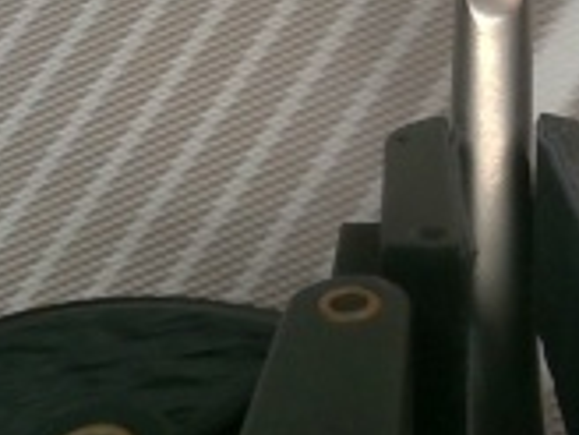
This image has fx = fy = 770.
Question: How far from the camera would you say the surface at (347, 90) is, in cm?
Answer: Estimated at 16 centimetres.

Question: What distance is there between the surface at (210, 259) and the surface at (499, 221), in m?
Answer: Around 0.08 metres, point to point.

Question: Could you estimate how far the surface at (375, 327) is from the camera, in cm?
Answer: Estimated at 7 centimetres.

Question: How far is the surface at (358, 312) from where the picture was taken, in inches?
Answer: About 3 inches from the camera.

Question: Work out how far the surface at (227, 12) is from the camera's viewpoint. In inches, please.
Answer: Somewhere near 6 inches.

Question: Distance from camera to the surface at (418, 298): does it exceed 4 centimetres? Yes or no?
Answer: Yes.

